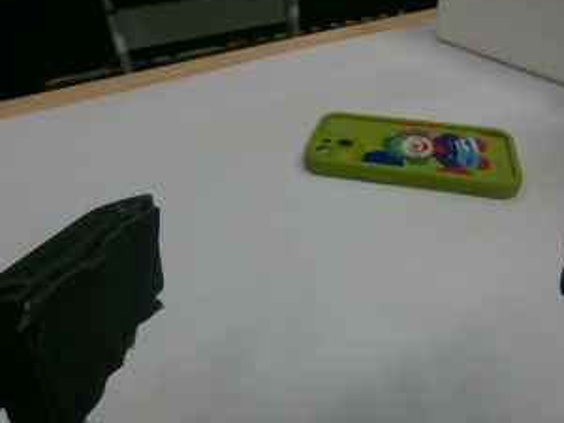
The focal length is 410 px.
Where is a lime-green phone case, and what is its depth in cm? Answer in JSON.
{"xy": [435, 155], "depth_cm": 29.5}
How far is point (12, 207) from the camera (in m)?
0.27
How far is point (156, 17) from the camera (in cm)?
158.4
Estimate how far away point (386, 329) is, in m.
0.20
